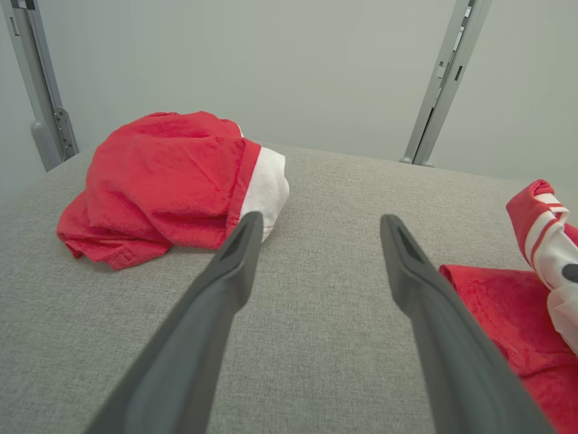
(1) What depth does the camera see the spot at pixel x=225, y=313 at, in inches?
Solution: Around 3.0 in
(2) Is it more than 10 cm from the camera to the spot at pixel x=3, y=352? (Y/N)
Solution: Y
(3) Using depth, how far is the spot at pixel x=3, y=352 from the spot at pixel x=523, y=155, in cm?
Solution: Around 108.1 cm
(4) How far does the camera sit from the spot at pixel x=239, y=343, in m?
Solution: Around 0.200 m
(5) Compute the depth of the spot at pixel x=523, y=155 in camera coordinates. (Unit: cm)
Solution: Around 78.9 cm
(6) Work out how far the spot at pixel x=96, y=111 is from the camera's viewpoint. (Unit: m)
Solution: Around 0.825 m
